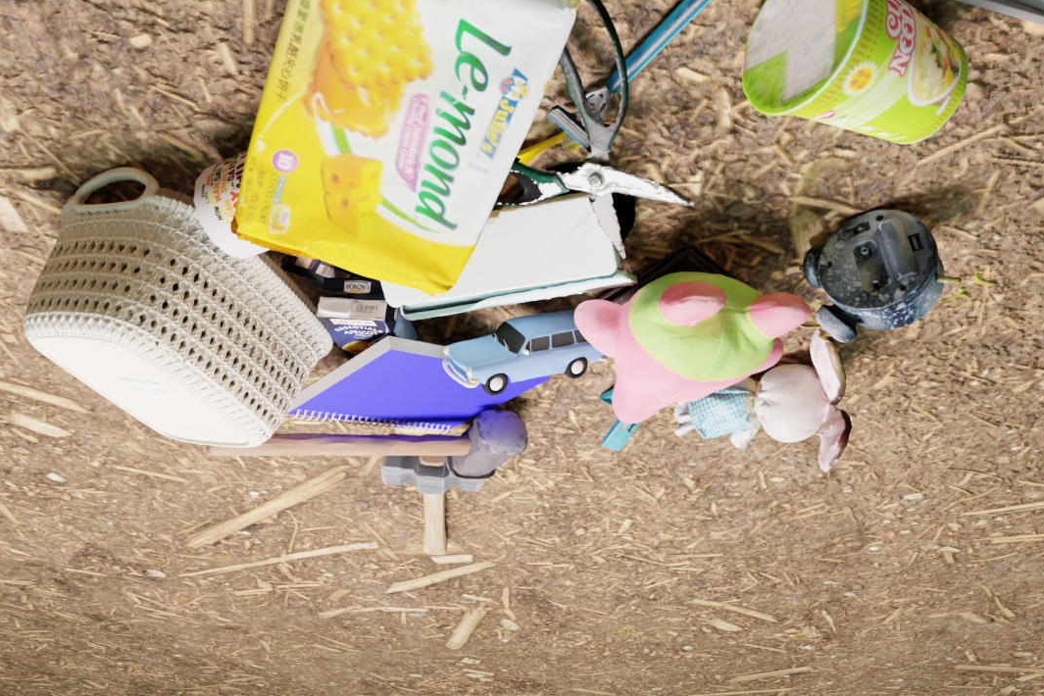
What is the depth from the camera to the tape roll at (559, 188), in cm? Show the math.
Edges: (511, 169), (634, 224)
True span parallel to the image plane: about 10.8 cm
Span in the image = sqrt((634 - 511)^2 + (224 - 169)^2) = 135 px
Focal length: about 900 px
Distance from the camera = focal length * true span / span in the image = 900 * 10.8 / 135 = 72.0 cm
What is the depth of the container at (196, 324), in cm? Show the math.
Edges: (62, 209), (308, 375)
True span parallel to the image plane: about 25.5 cm
Span in the image = sqrt((308 - 62)^2 + (375 - 209)^2) = 297 px
Distance from the camera = focal length * true span / span in the image = 900 * 25.5 / 297 = 77.3 cm
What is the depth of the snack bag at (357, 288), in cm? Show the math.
Edges: (282, 265), (437, 314)
True span parallel to the image plane: about 14.4 cm
Span in the image = sqrt((437 - 282)^2 + (314 - 265)^2) = 163 px
Distance from the camera = focal length * true span / span in the image = 900 * 14.4 / 163 = 79.5 cm
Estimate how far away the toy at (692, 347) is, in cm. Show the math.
Edges: (614, 384), (810, 307)
True span parallel to the image plane: about 18.0 cm
Span in the image = sqrt((810 - 614)^2 + (384 - 307)^2) = 211 px
Distance from the camera = focal length * true span / span in the image = 900 * 18.0 / 211 = 76.8 cm
